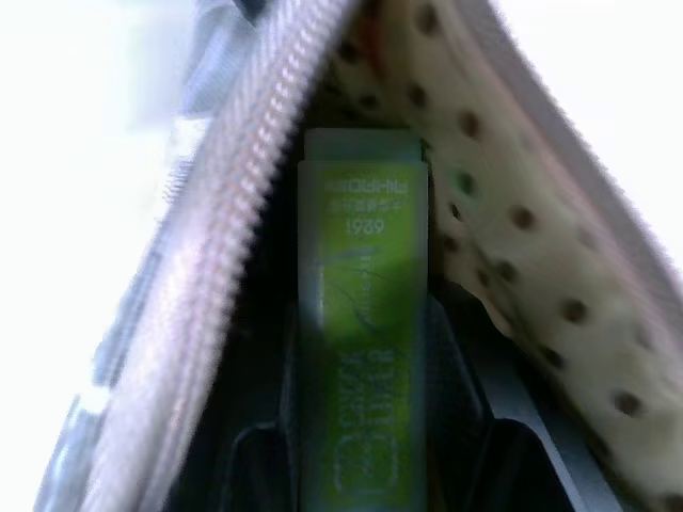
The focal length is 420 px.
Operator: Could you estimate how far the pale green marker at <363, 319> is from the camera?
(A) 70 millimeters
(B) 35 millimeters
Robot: A
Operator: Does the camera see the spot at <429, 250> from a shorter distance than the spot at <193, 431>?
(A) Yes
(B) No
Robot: B
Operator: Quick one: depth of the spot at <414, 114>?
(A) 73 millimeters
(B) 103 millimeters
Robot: A
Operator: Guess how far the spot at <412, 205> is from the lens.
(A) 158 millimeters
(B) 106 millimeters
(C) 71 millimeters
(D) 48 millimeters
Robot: C
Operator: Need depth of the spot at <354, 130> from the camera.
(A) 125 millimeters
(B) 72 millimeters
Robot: B
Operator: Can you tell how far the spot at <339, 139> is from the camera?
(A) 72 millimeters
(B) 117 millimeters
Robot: A
